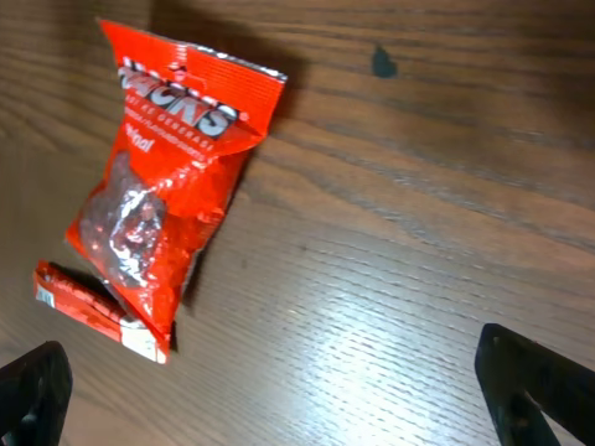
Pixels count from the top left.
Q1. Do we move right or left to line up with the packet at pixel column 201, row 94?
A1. left

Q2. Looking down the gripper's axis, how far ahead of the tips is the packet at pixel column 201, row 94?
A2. 14.4 cm

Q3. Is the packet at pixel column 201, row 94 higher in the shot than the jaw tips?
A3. yes

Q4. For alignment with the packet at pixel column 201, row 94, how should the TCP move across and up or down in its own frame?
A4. left by 3.3 cm, then up by 4.4 cm

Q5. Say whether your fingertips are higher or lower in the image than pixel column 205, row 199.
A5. lower

